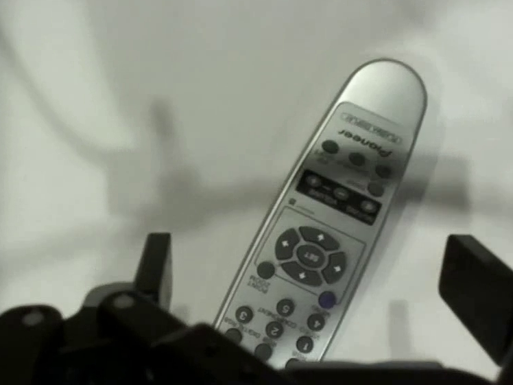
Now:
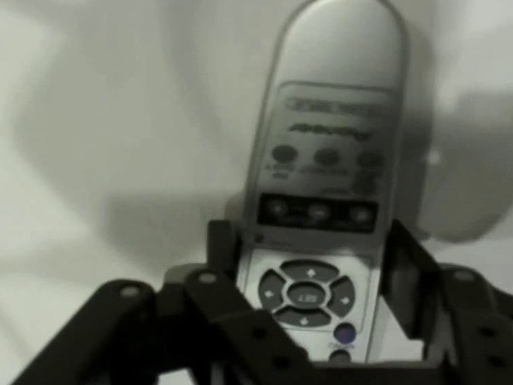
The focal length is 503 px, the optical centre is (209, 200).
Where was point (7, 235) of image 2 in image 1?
[91, 215]
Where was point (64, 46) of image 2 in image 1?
[158, 83]
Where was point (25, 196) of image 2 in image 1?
[111, 185]
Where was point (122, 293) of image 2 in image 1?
on the gripper
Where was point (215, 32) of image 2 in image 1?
[260, 80]
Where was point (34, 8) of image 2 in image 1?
[143, 60]
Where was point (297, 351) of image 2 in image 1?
on the gripper
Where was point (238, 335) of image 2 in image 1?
on the gripper
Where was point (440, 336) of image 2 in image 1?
on the gripper
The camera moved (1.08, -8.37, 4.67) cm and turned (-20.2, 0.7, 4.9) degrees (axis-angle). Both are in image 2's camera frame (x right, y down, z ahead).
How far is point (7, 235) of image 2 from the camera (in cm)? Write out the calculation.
In image 1: (91, 215)
Lens distortion: small
Corrected for the turn = (91, 215) rotated by (20.2, -0.7, -4.9) degrees = (72, 43)
Parallax in y = 43 − 235 = -192 px
Pixels from centre = 43 − 200 = -157 px
Depth = (focal length × move down − pixels from centre × move ahead) / parallax = (503 × (-8.37) − (-157) × 4.67) / (-192) = (-4210.11 − (-733.19)) / (-192) = -3476.92 / (-192) = 18.1 cm
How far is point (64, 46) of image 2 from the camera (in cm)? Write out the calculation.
In image 1: (158, 83)
Lens distortion: small
Corrected for the turn = (158, 83) rotated by (20.2, -0.7, -4.9) degrees = (123, -124)
Parallax in y = -124 − 46 = -170 px
Pixels from centre = -124 − 200 = -324 px
Depth = (focal length × move down − pixels from centre × move ahead) / parallax = (503 × (-8.37) − (-324) × 4.67) / (-170) = (-4210.11 − (-1513.08)) / (-170) = -2697.03 / (-170) = 15.9 cm
